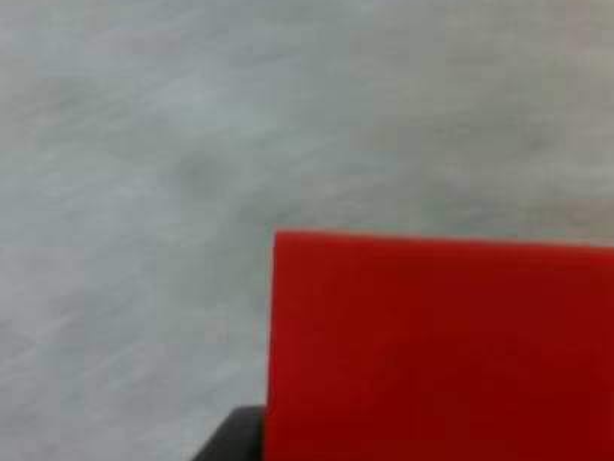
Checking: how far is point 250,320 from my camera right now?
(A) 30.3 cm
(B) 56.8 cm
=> A
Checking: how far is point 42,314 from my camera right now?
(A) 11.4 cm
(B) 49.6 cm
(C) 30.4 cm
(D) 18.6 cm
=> C
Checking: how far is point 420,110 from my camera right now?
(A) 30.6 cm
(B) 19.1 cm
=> A
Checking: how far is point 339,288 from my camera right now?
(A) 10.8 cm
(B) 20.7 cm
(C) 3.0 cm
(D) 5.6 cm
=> A
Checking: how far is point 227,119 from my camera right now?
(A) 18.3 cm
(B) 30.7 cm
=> B
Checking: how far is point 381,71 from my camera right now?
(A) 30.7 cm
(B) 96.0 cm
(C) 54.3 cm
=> A
